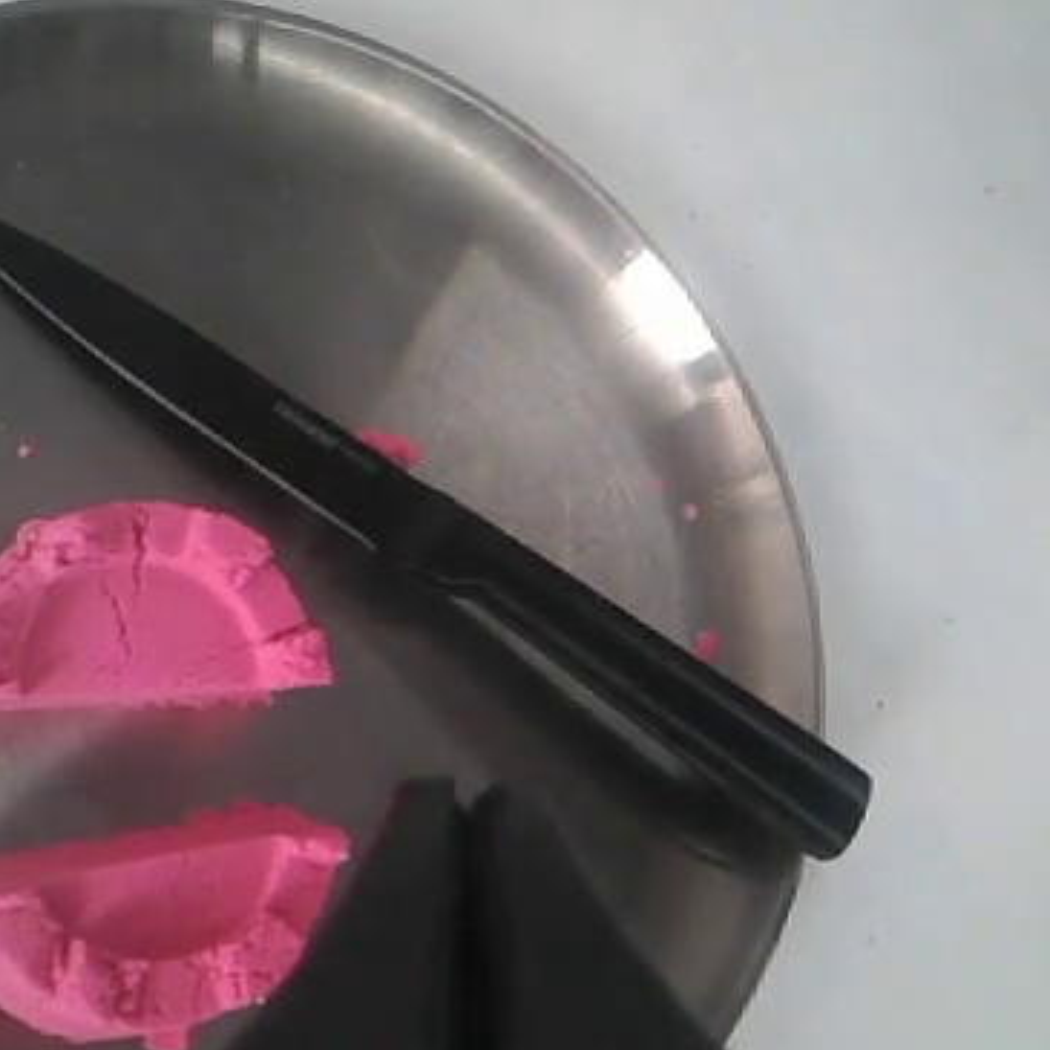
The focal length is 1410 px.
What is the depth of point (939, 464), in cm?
39.4
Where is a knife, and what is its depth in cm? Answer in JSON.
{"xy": [783, 781], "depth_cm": 30.3}
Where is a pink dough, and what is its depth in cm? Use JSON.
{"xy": [145, 933], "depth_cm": 23.4}
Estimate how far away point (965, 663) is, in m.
0.374
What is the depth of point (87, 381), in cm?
28.9
